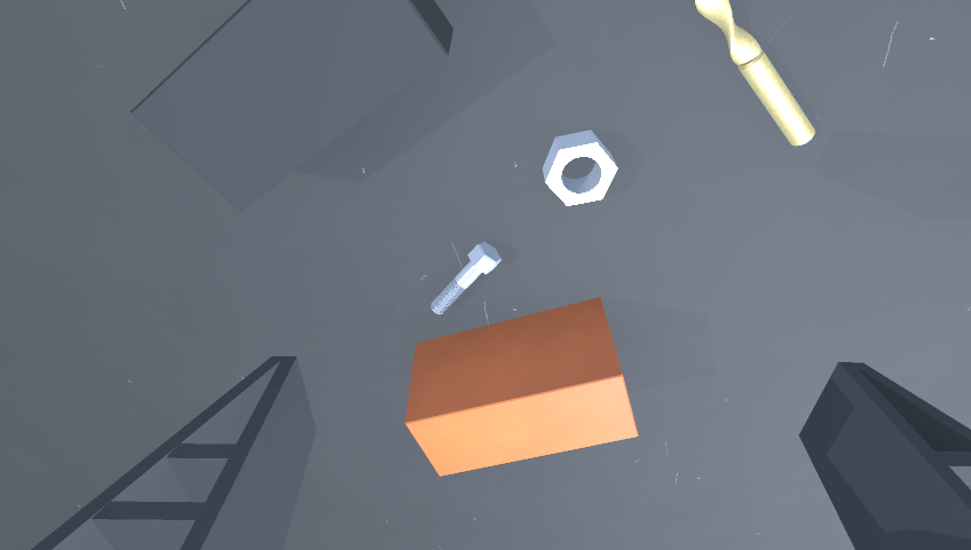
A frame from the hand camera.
[request] The distance from the gripper fingertips to the block at (x=519, y=390) is what, in millimetres? Leave out the unit.
[reply] 161
[request] to reach the drill bit do the jaws go right?
[reply] yes
[request] How much farther forward along the approach axis is the bolt than the fingertips, in millimetres? Leave out the unit.
[reply] 146
[request] Distance the end effector must still advance to draw level with the nut, in millimetres? Leave out the unit.
[reply] 151
[request] how far till the fingertips are even with the drill bit
(in millimetres) Leave out the unit.
[reply] 148
[request] Please estimate how far the point at (x=592, y=226) lies ahead of the gripper tips along its pointing axis. (in millimetres) Leave out the unit.
[reply] 159
